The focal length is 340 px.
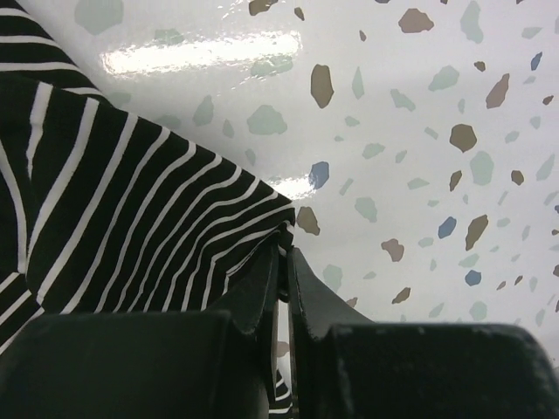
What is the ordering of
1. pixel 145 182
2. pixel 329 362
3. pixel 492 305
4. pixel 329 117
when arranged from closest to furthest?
pixel 329 362, pixel 145 182, pixel 329 117, pixel 492 305

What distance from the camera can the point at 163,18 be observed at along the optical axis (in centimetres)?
14.4

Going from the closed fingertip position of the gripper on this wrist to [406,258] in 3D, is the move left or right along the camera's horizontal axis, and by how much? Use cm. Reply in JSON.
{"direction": "right", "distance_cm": 7.9}

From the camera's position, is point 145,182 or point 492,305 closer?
point 145,182

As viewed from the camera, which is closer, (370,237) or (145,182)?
(145,182)

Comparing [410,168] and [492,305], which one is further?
[492,305]

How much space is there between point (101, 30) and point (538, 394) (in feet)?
0.564

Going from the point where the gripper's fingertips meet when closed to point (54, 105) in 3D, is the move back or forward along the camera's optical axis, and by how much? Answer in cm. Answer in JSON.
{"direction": "back", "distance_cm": 2.3}

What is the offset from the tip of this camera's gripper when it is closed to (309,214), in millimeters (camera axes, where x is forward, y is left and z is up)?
(41, -14, 18)

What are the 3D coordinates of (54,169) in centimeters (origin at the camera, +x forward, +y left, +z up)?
(13.2, 9.0, 1.8)

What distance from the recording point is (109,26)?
0.139 m

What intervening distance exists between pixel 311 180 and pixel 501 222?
148 millimetres

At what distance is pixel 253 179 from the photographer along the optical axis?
162mm

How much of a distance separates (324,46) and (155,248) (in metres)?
0.127

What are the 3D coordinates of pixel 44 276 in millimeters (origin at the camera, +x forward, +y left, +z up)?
(143, 102, -26)

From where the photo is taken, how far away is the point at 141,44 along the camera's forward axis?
0.144 m

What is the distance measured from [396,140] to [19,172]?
0.180 m

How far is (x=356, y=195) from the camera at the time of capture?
196 mm

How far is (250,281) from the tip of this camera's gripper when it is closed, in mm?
49

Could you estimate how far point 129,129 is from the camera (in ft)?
0.449

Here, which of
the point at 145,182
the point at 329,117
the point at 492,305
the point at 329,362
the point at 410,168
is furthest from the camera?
the point at 492,305

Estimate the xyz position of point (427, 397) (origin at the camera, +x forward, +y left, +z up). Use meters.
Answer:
(0.029, -0.012, -0.016)

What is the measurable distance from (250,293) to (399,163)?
14.1 centimetres

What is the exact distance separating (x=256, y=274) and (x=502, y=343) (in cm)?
8.2

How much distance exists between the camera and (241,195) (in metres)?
0.162

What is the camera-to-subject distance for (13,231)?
14.2 centimetres

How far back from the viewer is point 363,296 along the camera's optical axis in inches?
8.59
